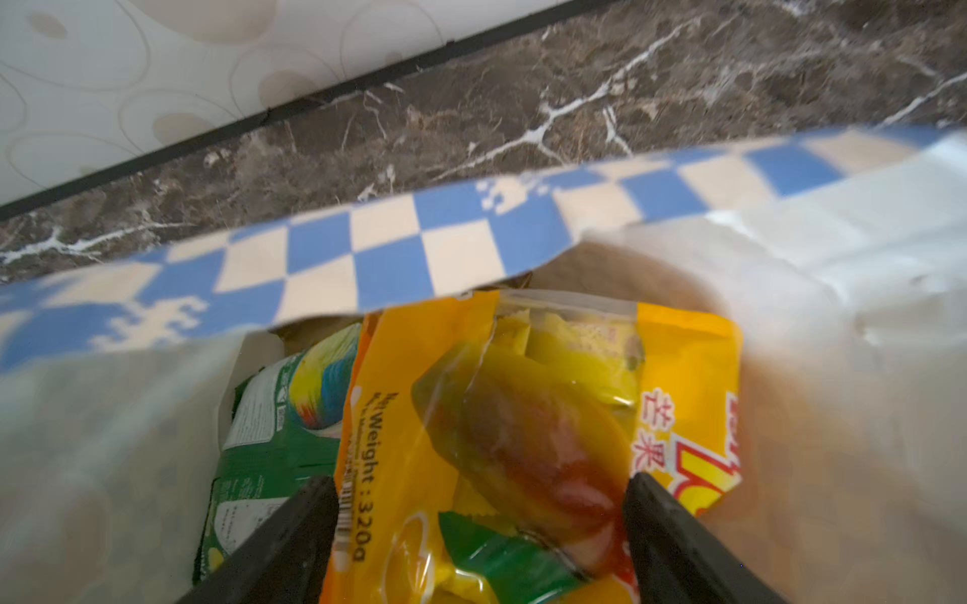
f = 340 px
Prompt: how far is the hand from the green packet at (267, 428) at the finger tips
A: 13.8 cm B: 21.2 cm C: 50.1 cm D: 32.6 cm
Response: A

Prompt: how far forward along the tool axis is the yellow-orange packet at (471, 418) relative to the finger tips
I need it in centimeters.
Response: 1.0 cm

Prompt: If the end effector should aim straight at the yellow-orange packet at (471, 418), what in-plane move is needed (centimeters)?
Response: left by 0.1 cm, up by 1.7 cm

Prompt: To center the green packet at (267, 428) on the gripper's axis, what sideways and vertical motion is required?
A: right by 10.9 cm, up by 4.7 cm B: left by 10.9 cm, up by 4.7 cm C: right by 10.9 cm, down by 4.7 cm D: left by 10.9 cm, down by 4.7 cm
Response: D

